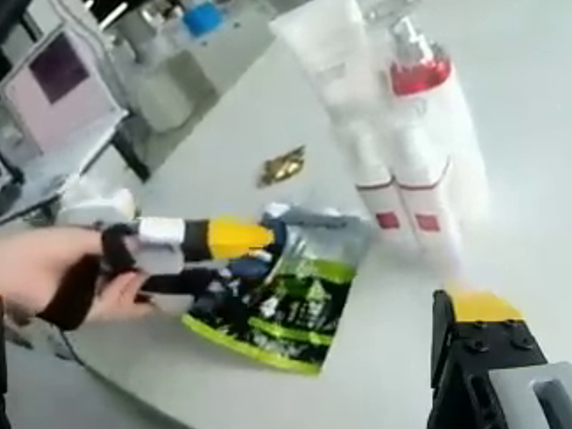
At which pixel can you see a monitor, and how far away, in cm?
(57, 76), 67.0 cm

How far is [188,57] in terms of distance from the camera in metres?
3.292

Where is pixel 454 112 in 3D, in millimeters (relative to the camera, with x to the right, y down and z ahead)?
(103, -55, 203)

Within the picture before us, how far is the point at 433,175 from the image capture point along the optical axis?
0.195m

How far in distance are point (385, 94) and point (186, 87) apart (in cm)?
364.4

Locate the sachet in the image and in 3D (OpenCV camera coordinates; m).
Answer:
(292, 301), at (0.007, 0.071, 0.301)

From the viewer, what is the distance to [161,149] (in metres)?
3.527

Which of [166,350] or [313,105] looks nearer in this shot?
[166,350]

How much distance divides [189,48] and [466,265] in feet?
10.530

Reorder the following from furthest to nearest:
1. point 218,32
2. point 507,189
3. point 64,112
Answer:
point 218,32, point 64,112, point 507,189

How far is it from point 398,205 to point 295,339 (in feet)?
0.403

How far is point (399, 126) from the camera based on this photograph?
0.191 meters

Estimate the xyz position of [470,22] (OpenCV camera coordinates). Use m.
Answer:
(0.308, -0.278, 0.485)

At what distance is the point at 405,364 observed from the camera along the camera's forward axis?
21.3 cm

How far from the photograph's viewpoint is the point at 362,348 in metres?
0.239

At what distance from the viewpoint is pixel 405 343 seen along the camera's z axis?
0.737ft

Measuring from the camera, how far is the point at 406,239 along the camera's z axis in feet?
0.797

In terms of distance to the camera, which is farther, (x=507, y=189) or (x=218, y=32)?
(x=218, y=32)

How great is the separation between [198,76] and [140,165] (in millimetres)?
2807
